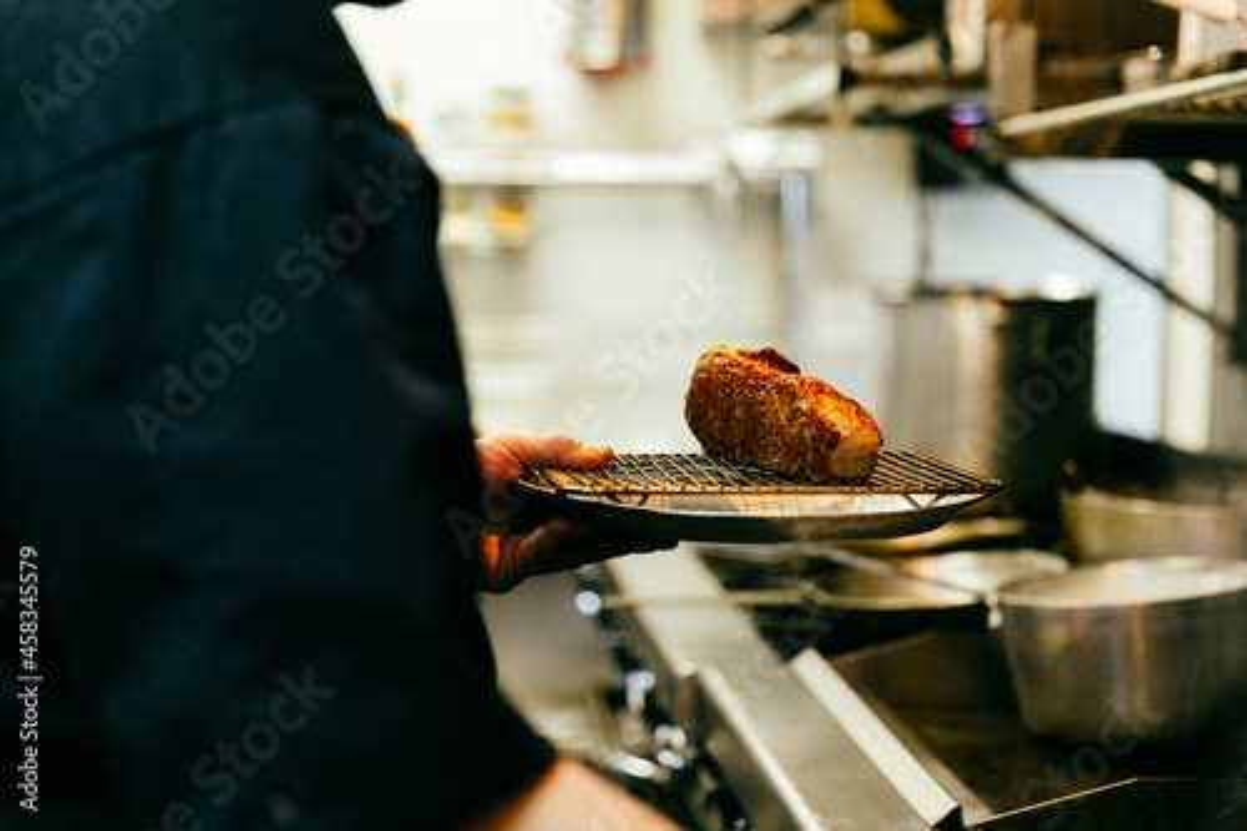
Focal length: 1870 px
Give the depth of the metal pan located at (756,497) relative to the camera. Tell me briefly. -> About 1.161 m.
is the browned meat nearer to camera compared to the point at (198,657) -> No
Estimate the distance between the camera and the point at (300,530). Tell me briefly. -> About 0.800 m.
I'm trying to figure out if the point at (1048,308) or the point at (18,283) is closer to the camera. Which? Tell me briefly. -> Going with the point at (18,283).
